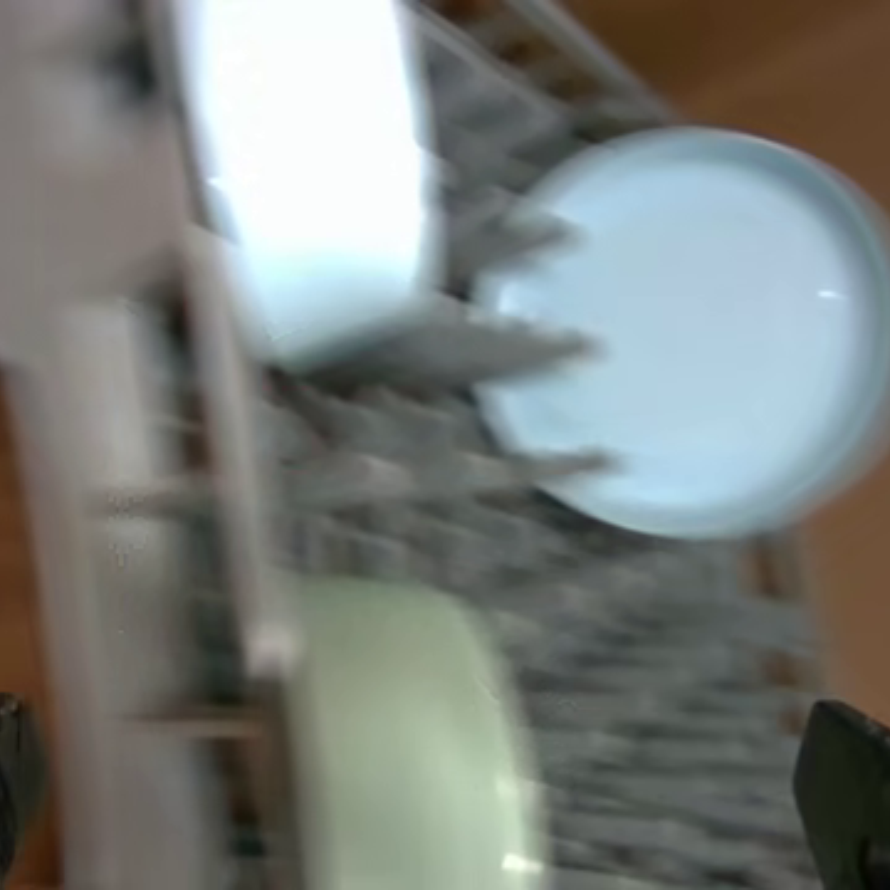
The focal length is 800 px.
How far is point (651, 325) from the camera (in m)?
0.390
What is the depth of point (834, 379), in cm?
35.9
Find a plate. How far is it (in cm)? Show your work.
Location: (730, 275)
Edges: (699, 129), (699, 535)
Size in pixels = 535 - 129 = 406 px
Physical size ~ 18.9 cm
Depth = focal length * physical size / size in pixels = 800 * 18.9 / 406 = 37.2 cm
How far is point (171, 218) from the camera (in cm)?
18.8
